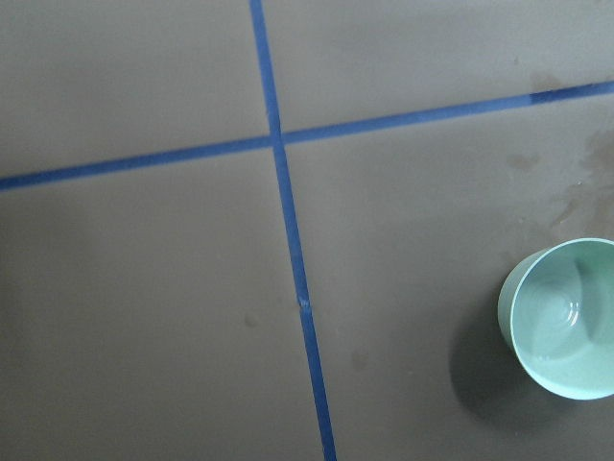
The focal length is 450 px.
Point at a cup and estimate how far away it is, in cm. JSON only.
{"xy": [557, 295], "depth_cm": 36.8}
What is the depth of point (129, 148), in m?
0.350
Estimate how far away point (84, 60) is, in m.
0.346
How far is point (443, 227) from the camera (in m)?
0.363
